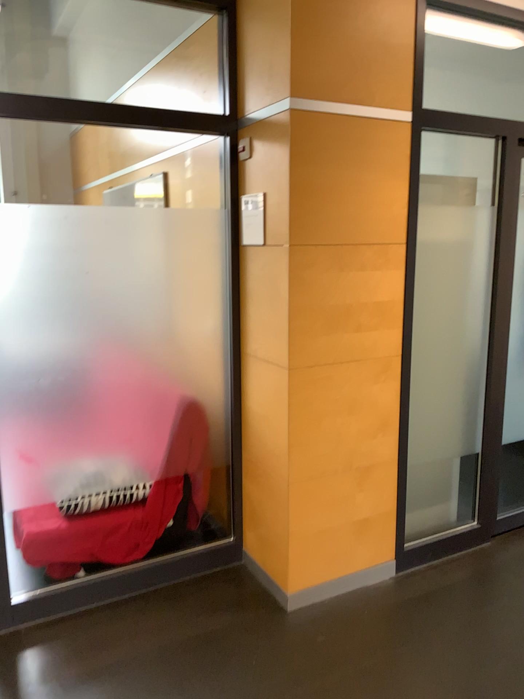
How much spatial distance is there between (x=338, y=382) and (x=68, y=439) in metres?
1.18

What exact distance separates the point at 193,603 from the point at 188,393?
936 mm

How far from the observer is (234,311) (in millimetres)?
2752

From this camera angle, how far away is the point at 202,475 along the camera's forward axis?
2877mm

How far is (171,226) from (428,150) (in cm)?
133

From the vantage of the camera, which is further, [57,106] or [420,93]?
[420,93]

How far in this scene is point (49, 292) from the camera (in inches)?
92.4

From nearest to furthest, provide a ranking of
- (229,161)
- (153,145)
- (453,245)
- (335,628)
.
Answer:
(335,628), (229,161), (453,245), (153,145)

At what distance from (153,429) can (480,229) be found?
1814mm

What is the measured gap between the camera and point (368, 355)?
2.55 metres

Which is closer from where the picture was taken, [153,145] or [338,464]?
[338,464]

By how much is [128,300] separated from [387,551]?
1.69 m

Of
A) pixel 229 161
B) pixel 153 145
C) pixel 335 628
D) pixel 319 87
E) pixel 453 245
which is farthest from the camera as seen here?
pixel 153 145

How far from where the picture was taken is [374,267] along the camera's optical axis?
249 cm

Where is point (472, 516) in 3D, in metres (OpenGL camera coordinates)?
(1.13, -0.93, -3.10)

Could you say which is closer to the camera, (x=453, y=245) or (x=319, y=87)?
(x=319, y=87)

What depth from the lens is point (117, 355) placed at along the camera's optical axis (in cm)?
252

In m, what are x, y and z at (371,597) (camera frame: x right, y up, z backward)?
(0.50, -1.15, -2.61)

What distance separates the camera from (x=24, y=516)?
8.25 feet

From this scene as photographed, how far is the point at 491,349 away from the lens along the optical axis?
9.44ft

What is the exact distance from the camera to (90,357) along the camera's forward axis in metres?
2.46

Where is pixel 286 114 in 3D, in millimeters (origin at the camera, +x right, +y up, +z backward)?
(98, 862, -2203)

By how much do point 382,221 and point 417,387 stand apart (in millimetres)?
902
